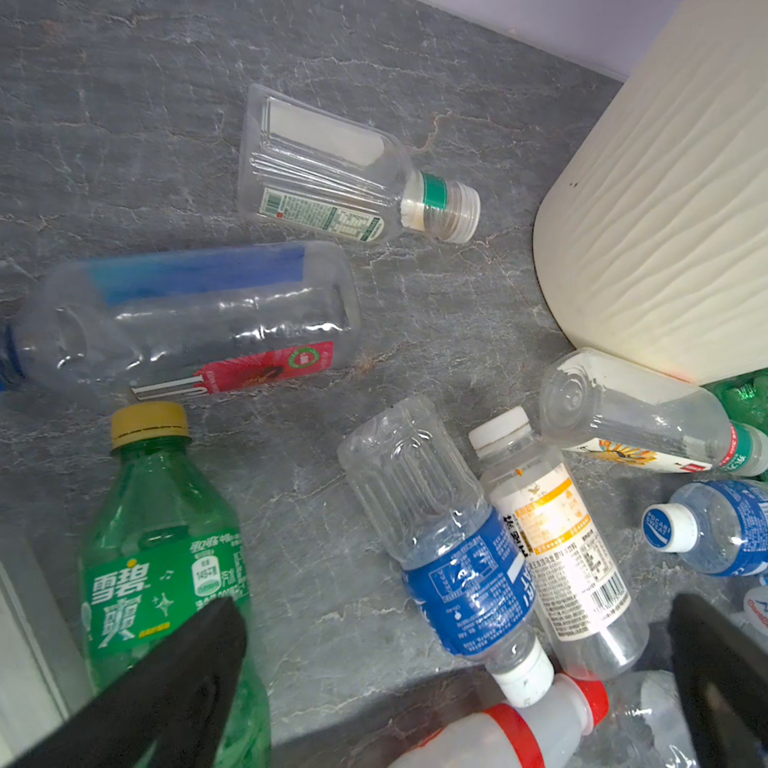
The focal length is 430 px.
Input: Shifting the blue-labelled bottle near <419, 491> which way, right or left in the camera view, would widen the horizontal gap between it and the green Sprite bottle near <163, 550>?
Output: right
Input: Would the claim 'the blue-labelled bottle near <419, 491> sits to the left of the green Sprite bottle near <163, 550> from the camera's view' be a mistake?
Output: yes
